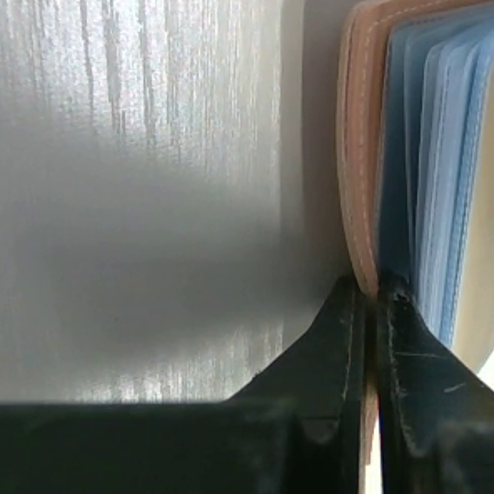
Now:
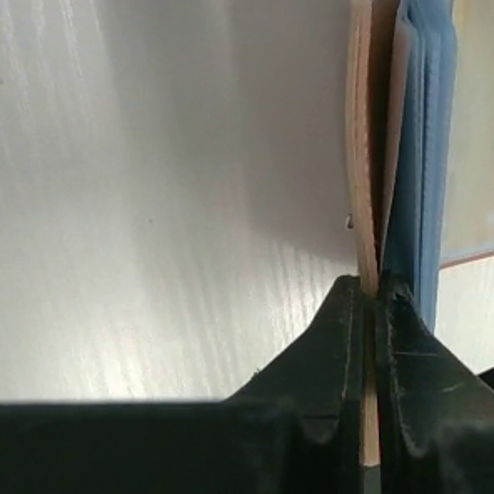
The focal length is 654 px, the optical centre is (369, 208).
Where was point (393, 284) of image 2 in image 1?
on the gripper
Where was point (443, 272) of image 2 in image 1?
hidden
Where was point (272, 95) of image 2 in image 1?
[302, 131]
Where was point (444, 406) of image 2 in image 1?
on the gripper
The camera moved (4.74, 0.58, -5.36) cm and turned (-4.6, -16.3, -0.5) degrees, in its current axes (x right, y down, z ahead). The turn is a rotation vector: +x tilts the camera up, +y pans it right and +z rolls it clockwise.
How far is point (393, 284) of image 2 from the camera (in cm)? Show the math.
Same point in image 1: it moves with the camera, so can't triangulate
Depth by eye: about 13.5 cm
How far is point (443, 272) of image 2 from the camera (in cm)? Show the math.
Same point in image 1: hidden, so can't triangulate
Depth by eye: about 23.9 cm
